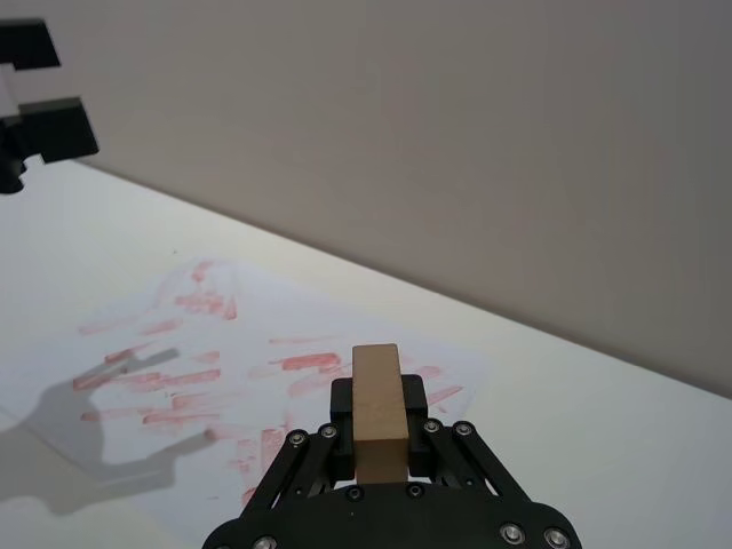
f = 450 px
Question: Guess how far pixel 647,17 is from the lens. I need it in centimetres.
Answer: 24.8 centimetres

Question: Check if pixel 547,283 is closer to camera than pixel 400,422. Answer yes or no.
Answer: no

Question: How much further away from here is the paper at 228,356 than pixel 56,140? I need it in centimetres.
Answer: 11.8 centimetres

